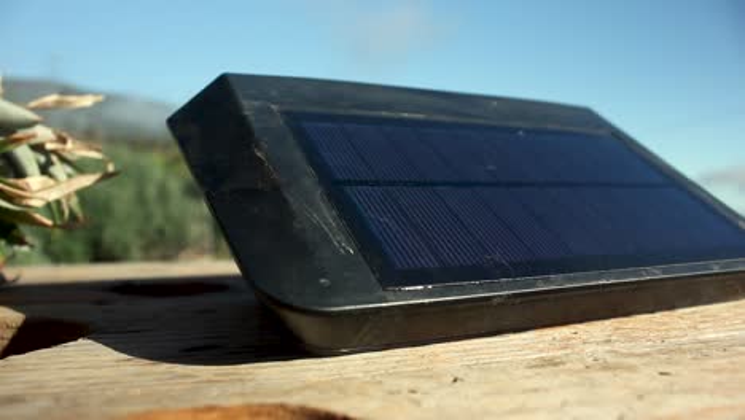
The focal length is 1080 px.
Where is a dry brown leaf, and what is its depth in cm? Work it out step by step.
Pixel: (64, 102)
Opposite edges: (26, 105), (102, 99)
Apparent size = sqrt((102 - 26)^2 + (105 - 99)^2) = 76 px
True size ≈ 3.2 cm
Depth = focal length * true size / apparent size = 1080 * 3.2 / 76 = 45.5 cm
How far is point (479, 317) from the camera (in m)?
0.327
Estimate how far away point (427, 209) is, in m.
0.353
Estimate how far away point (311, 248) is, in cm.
31.5
